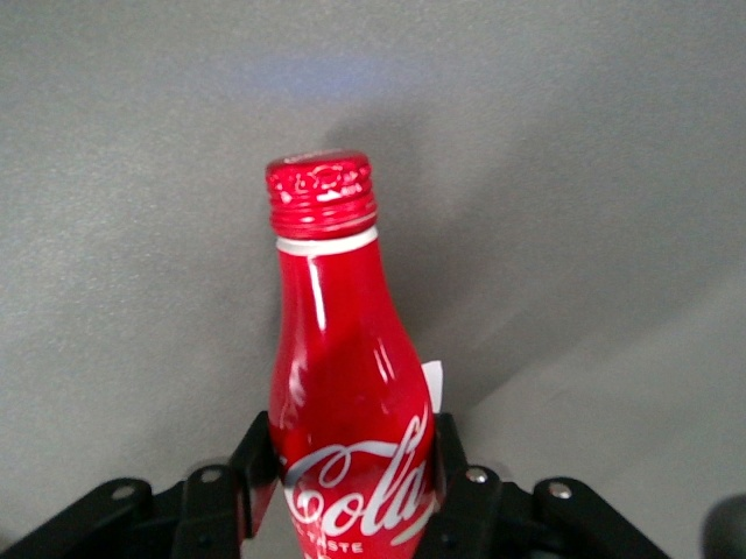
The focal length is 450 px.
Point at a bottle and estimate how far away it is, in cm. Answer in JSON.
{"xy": [351, 412], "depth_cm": 10.8}
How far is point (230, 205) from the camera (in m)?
0.139
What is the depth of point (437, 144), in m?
0.138
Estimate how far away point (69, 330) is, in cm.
15.0
